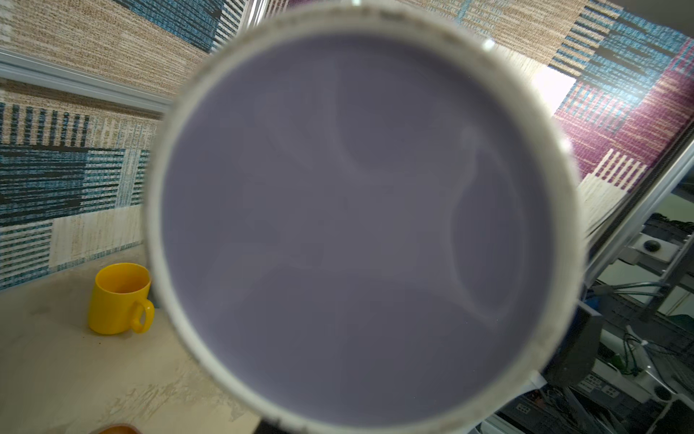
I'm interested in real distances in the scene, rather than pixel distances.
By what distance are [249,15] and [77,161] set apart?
1.730 ft

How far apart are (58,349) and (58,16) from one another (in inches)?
19.26

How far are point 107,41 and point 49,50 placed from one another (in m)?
0.084

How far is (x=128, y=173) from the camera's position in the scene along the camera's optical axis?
57.8 centimetres

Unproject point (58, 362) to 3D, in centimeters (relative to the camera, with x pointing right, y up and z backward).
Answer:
(-43.5, -22.8, -38.4)

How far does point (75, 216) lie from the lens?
0.517m

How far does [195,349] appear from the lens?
0.237ft

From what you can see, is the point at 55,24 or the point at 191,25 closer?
the point at 55,24

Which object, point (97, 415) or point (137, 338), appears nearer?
point (97, 415)

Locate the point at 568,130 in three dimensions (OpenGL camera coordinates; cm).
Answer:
(52.8, 16.5, -54.4)

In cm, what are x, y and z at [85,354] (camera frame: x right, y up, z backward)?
(-41.7, -23.0, -41.0)

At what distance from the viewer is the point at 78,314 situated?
0.456 meters

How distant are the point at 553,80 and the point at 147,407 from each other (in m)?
0.970

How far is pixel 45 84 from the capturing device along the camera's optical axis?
34.6cm

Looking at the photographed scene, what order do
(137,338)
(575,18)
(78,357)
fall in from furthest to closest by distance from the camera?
(575,18)
(137,338)
(78,357)

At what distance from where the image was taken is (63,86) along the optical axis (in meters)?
0.362

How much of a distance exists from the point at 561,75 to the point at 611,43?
9.1 centimetres

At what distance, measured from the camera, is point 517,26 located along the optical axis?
525mm

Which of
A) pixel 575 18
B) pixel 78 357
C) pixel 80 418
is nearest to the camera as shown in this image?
pixel 80 418

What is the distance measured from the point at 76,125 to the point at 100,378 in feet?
1.367

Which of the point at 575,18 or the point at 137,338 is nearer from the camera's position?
the point at 137,338

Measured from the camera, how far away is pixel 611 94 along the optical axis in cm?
51.5

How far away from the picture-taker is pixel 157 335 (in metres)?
0.488
